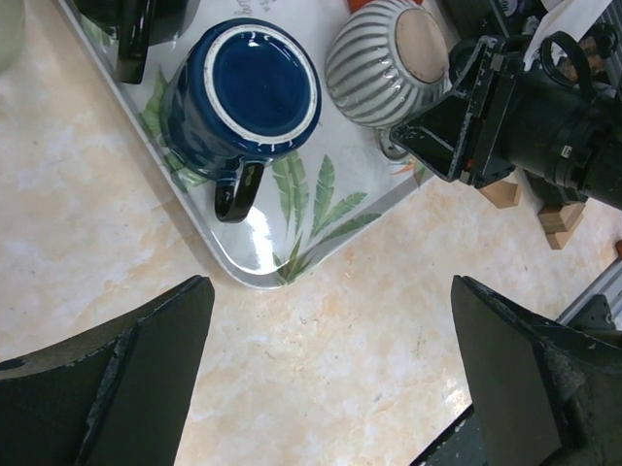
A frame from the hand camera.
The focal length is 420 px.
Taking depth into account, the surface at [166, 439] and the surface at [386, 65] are 11.1 in apart.
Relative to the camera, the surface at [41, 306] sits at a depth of 10.3 in.
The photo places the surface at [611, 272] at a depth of 23.7 in.
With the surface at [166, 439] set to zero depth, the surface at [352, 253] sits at 10.6 in.
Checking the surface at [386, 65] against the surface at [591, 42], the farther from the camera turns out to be the surface at [591, 42].
